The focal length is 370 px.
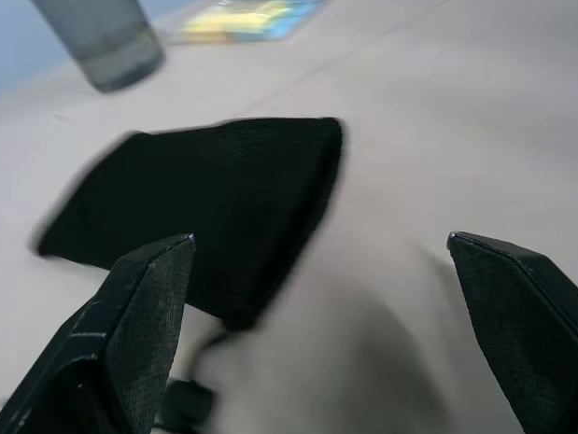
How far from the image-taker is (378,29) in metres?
0.279

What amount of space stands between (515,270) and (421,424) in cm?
4.7

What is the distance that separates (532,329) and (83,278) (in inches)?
7.18

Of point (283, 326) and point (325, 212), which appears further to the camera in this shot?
point (325, 212)

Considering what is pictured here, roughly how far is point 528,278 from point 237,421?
84mm

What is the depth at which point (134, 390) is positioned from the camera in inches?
2.50

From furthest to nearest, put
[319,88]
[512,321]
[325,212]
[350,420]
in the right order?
[319,88], [325,212], [350,420], [512,321]

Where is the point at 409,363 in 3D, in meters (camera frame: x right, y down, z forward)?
(0.033, 0.041, 0.102)

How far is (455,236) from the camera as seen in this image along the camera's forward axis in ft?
0.330

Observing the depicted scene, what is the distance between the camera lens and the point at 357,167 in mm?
169

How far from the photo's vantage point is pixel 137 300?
0.217ft

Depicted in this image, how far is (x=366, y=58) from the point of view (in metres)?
0.248

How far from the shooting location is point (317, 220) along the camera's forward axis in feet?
0.499

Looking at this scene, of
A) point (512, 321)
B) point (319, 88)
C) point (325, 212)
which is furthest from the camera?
point (319, 88)

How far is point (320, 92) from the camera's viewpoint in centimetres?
23.4

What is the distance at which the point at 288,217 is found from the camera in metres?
0.138

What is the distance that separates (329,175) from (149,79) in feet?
0.929

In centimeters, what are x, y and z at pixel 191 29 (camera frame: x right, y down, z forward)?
(-10.9, -21.2, 41.2)

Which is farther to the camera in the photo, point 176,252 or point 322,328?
point 322,328

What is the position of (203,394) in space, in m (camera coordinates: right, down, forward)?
(-0.026, 0.055, 0.112)

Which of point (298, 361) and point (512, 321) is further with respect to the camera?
point (298, 361)

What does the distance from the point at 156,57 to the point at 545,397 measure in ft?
1.290

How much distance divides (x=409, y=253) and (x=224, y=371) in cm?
7.3
